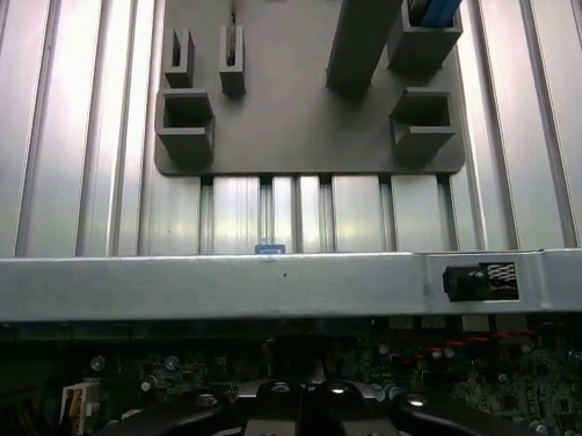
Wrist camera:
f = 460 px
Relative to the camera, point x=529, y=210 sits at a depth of 30.9 centimeters.
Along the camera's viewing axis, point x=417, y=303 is 12.1 centimeters out.
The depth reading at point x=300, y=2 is 33.9 centimeters.
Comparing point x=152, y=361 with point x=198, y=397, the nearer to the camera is point x=198, y=397.
